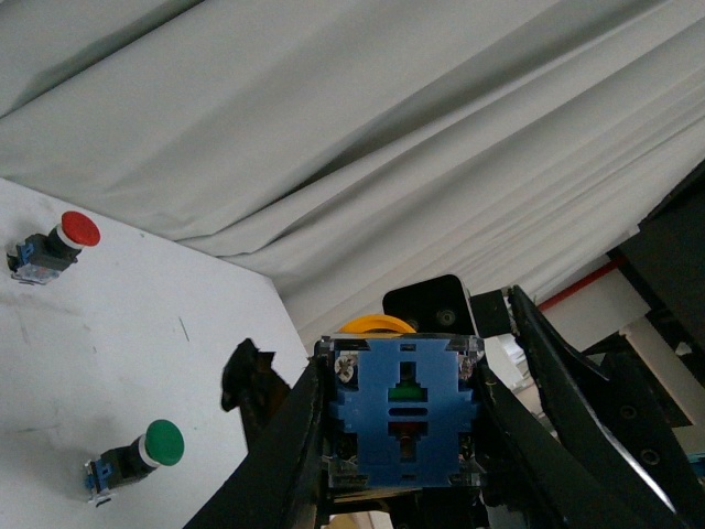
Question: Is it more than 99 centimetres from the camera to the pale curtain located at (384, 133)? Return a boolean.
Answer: false

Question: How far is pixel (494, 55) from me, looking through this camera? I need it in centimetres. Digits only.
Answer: 62.4

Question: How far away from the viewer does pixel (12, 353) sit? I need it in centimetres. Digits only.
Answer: 36.0

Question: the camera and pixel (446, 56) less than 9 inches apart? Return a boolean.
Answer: false

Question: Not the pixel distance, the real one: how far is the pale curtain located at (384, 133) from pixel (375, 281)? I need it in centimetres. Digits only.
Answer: 46.0

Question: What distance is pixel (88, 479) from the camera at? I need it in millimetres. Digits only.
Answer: 353

